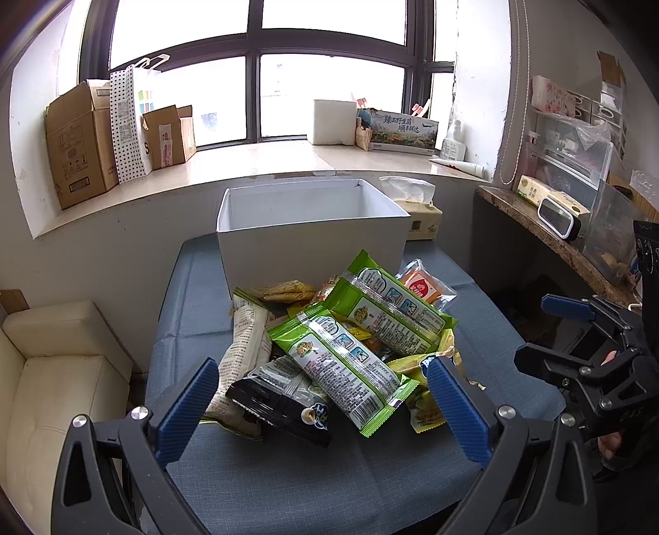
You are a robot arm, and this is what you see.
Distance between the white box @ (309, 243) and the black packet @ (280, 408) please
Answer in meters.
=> 0.221
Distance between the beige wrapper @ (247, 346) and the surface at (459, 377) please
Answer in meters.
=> 0.222
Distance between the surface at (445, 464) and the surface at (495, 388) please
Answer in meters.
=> 0.134
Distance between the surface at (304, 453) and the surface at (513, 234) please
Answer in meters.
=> 1.099
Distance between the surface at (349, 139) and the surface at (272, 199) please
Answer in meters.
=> 0.539
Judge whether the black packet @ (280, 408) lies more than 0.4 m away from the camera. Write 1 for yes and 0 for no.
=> 0
